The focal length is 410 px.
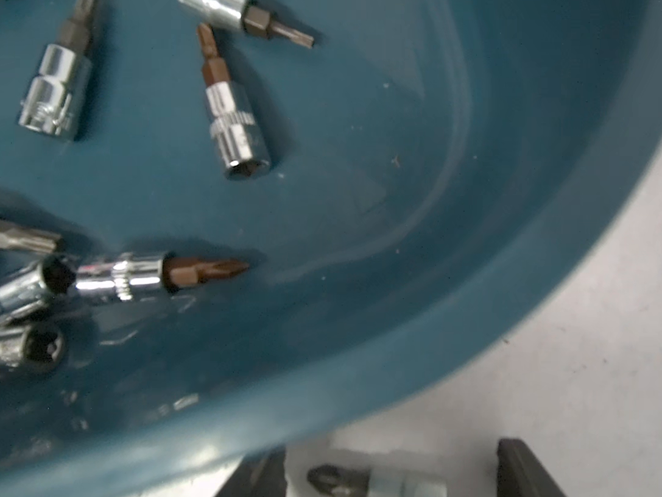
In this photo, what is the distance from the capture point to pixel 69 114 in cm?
11.3

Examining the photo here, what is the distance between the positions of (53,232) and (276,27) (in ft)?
0.253

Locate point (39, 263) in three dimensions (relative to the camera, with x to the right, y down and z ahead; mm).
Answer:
(-69, 3, 112)

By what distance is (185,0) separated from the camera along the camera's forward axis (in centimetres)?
10.6

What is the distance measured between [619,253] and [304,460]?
9.1cm

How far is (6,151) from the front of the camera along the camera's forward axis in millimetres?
125

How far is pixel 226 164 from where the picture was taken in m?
0.102

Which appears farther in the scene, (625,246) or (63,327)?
(63,327)

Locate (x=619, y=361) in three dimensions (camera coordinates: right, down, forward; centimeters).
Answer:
(6.9, 2.5, 8.9)

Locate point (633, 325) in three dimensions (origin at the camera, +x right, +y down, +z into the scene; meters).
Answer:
(0.072, 0.017, 0.089)

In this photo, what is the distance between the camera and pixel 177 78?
0.375ft

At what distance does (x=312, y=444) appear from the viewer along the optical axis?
105 millimetres

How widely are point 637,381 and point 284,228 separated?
92 mm

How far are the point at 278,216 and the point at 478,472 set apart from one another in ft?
0.249

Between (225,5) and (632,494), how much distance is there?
0.145m

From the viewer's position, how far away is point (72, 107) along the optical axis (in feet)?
0.373

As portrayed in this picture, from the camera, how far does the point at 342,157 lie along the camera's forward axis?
0.103m

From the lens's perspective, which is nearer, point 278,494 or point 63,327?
point 278,494

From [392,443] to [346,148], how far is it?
2.70 inches

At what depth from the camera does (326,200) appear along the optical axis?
4.07 inches

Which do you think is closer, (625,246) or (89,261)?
(625,246)
